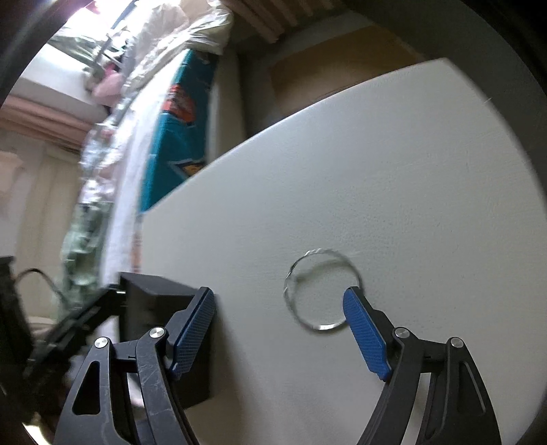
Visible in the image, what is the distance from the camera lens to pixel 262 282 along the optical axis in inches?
6.10

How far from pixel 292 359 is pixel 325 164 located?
0.141 meters

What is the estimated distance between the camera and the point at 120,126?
2.366 ft

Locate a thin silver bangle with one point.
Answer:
(321, 291)

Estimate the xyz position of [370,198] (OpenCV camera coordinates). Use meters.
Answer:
(0.060, -0.024, 0.123)

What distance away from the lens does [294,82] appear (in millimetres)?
782

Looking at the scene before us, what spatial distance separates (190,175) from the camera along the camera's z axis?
16.31 inches

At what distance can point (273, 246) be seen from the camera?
0.155m

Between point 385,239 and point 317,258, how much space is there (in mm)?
46

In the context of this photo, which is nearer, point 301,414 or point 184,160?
point 301,414

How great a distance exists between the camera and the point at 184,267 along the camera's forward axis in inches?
8.20

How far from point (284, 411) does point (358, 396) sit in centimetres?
6.1

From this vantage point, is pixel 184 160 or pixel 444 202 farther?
pixel 184 160

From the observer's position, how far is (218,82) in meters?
0.647

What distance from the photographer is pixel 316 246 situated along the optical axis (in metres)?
0.138

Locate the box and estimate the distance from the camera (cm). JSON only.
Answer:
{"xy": [160, 308], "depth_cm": 13.1}

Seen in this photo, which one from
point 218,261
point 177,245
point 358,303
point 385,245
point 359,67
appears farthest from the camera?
point 359,67

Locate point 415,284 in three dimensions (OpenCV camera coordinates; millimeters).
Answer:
(80, 28, 99)

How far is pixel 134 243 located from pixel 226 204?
0.226 metres
